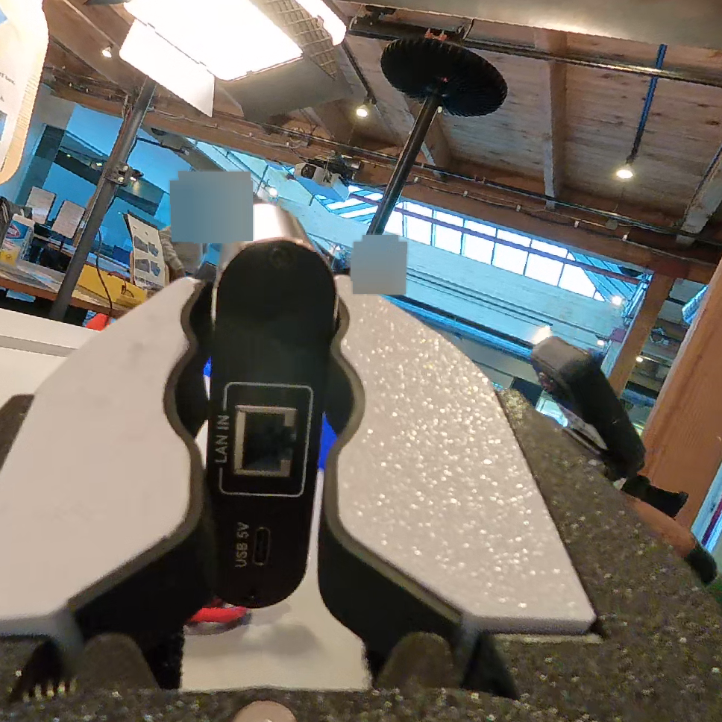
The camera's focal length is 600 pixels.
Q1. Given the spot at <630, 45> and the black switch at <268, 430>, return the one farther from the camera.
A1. spot at <630, 45>

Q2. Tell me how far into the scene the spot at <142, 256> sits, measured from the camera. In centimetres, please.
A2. 316.4

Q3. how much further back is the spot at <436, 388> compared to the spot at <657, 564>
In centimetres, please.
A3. 2.1

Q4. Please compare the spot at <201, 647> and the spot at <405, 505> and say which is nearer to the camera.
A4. spot at <405, 505>

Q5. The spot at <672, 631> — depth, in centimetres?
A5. 6.9

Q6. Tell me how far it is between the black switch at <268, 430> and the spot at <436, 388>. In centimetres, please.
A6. 3.6

